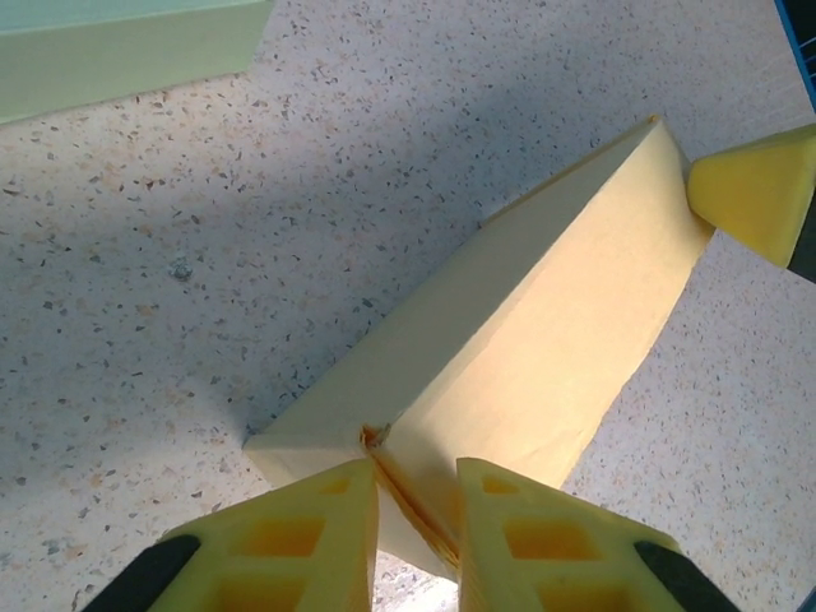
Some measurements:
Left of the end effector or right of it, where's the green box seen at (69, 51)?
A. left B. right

A. left

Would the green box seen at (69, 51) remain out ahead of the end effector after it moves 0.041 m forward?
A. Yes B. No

A. Yes

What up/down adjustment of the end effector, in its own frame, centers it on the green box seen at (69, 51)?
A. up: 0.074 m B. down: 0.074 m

A. up: 0.074 m

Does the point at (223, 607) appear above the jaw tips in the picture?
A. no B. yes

A. no

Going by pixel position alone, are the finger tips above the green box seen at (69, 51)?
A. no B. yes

A. no

